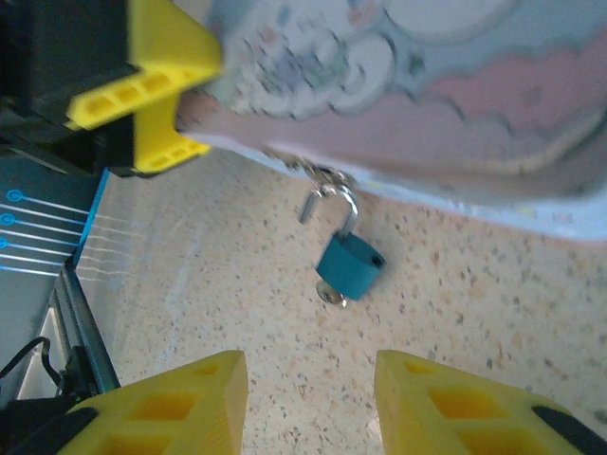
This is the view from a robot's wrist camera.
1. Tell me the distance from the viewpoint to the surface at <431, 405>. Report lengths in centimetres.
7 cm
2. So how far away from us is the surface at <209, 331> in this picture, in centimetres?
25 cm
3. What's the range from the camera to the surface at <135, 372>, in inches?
12 in
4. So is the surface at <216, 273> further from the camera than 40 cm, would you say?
no
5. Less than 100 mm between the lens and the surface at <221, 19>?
no
